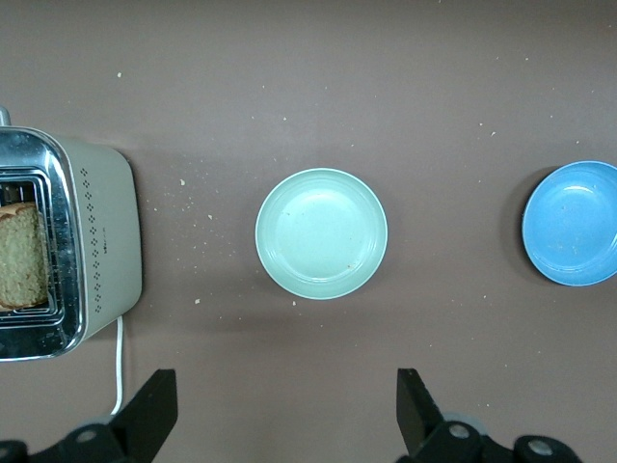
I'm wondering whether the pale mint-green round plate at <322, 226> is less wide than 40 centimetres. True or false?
true
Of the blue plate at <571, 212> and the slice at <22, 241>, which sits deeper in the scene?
The blue plate is further.
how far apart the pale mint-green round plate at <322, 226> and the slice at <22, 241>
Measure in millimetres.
approx 371 millimetres
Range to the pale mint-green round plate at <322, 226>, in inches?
22.8 inches or so.
